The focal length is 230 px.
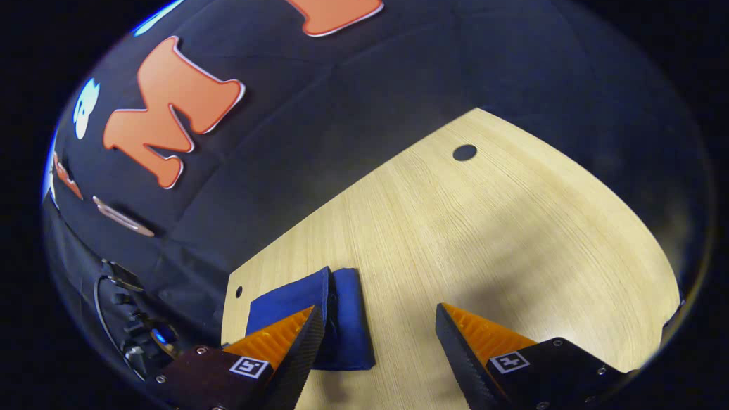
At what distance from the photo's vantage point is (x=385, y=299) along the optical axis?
1.178 feet

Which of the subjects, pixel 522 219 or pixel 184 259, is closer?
pixel 522 219

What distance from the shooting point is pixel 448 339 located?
107 mm

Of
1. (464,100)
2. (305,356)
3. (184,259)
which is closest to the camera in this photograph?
(305,356)

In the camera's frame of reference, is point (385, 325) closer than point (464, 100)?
Yes

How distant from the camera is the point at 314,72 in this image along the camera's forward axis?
355 millimetres

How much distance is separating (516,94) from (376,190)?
51.1 cm

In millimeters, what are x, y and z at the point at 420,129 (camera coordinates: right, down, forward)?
(141, -220, 539)

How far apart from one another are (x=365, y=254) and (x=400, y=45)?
0.502 metres

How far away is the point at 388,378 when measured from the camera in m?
0.247

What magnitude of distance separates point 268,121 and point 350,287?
0.397 meters

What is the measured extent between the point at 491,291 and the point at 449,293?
65mm

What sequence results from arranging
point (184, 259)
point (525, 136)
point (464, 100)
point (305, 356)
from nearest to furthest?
point (305, 356)
point (525, 136)
point (464, 100)
point (184, 259)

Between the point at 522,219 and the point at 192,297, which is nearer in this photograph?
the point at 522,219

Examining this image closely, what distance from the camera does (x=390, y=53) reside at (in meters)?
0.357

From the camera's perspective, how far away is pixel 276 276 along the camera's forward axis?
606 mm

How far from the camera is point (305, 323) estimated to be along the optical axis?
122mm

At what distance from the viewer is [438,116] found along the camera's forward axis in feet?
1.690

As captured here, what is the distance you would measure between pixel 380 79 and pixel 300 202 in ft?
1.378

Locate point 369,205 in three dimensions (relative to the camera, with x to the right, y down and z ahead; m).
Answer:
(0.011, 0.000, 0.547)

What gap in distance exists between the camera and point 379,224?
0.486 meters

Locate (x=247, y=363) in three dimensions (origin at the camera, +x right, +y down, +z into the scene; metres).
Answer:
(-0.051, 0.076, 0.063)

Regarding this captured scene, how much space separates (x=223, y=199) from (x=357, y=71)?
485 millimetres
